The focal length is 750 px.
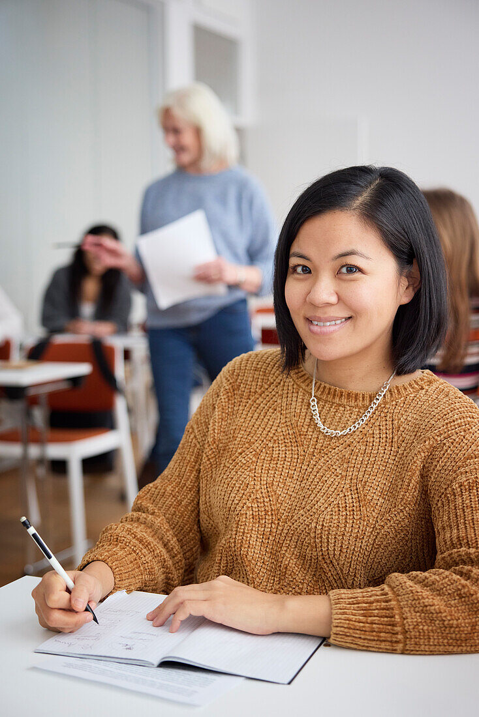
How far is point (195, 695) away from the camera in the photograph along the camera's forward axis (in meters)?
0.73

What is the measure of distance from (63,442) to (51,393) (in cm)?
36

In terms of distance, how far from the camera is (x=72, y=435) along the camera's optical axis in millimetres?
3010

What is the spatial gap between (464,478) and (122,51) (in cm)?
545

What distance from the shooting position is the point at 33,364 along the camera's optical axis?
9.47 feet

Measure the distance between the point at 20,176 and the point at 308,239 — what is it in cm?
417

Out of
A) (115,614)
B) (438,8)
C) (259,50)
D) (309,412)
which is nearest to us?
(115,614)

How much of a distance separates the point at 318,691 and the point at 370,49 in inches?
250

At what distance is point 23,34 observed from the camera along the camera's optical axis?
4.75 metres

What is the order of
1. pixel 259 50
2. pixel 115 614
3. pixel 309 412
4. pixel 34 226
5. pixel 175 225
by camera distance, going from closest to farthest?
pixel 115 614
pixel 309 412
pixel 175 225
pixel 34 226
pixel 259 50

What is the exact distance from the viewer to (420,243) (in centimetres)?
106

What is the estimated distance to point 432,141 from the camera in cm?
602

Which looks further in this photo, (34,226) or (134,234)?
(134,234)

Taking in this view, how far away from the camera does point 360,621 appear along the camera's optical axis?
851 millimetres

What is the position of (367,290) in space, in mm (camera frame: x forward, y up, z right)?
(1028, 93, 175)

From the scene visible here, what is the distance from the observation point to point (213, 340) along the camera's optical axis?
249 cm

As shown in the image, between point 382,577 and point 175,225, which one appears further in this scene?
point 175,225

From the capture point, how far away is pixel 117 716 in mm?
698

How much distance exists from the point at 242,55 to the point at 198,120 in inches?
191

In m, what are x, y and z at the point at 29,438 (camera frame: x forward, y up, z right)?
(2.94, -0.32, -0.82)

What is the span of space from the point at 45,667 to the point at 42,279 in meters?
4.50

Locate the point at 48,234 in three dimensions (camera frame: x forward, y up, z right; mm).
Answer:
(5094, 844, -1295)

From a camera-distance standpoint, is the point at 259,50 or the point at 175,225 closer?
the point at 175,225
